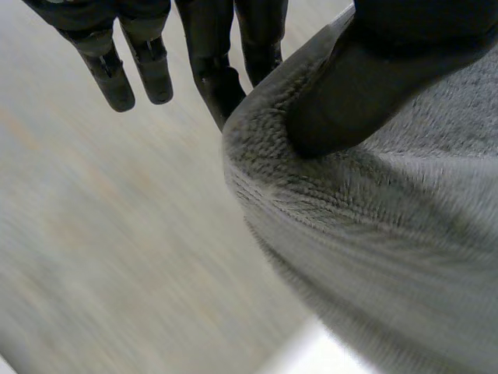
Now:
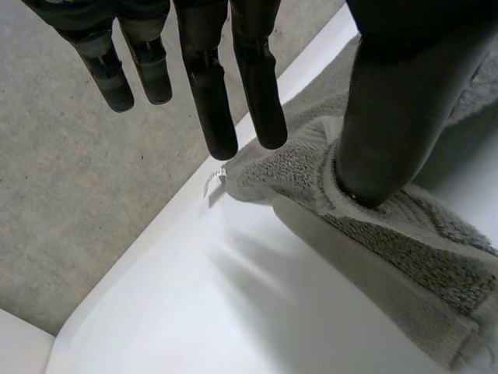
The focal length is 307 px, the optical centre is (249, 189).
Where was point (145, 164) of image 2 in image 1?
[274, 310]
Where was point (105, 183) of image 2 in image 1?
[231, 328]
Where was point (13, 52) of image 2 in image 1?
[173, 190]
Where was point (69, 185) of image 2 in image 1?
[196, 327]
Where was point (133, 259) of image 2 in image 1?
out of view
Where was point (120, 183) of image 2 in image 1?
[246, 329]
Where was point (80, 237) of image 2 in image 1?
out of view
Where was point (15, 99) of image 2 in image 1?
[165, 234]
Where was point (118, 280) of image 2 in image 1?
out of view
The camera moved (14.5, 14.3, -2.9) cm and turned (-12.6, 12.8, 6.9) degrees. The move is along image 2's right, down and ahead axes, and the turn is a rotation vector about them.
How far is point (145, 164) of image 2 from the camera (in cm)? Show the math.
In image 1: (274, 310)
Lens distortion: small
Without the rotation = (274, 310) rotated by (12.6, -12.8, -6.9) degrees = (215, 238)
Shift in y = 238 - 164 = 74 px
Pixels from centre = 238 - 189 = 49 px
Depth = (focal length * move down - pixels from centre * move ahead) / shift = (307 * 14.3 - 49 * (-2.9)) / 74 = (4390.1 - (-142.1)) / 74 = 4532.2 / 74 = 61.2 cm
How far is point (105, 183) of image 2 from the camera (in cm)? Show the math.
In image 1: (231, 328)
Lens distortion: small
Without the rotation = (231, 328) rotated by (12.6, -12.8, -6.9) degrees = (176, 261)
Shift in y = 261 - 183 = 78 px
Pixels from centre = 261 - 189 = 72 px
Depth = (focal length * move down - pixels from centre * move ahead) / shift = (307 * 14.3 - 72 * (-2.9)) / 78 = (4390.1 - (-208.8)) / 78 = 4598.9 / 78 = 59.0 cm
